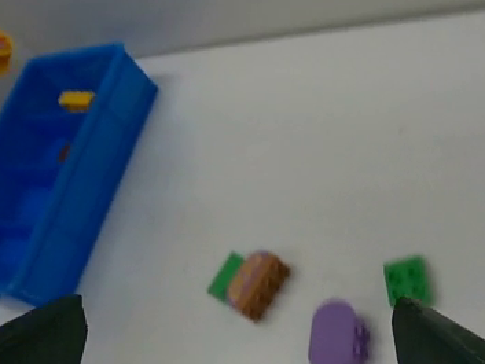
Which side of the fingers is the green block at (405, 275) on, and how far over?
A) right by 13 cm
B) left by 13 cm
A
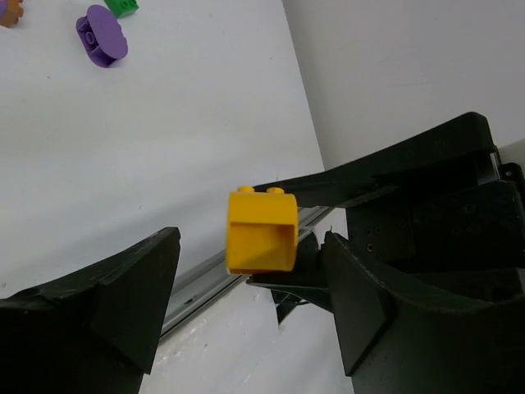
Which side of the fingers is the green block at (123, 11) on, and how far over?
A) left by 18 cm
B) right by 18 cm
A
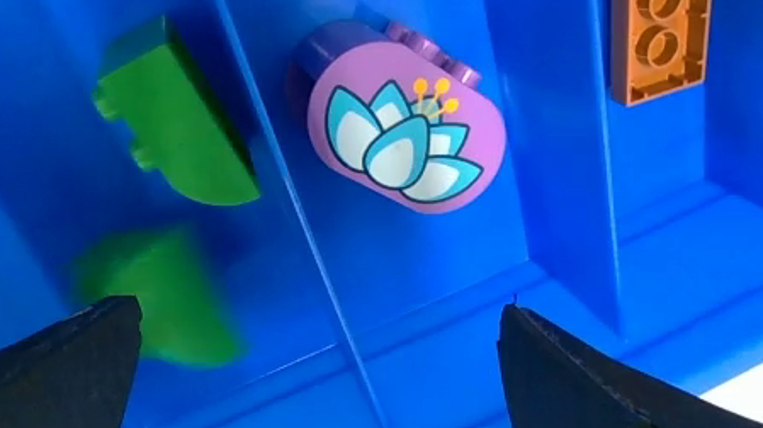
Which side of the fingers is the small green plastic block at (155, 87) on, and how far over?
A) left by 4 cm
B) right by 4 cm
A
